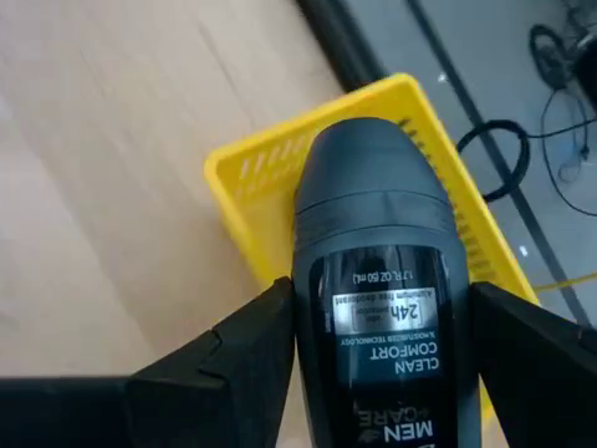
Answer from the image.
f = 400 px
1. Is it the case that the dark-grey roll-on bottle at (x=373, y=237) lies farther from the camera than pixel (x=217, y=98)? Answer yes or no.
No
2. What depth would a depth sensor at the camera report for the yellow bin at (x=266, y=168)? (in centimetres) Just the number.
18.0
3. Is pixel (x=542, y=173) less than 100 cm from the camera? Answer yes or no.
No
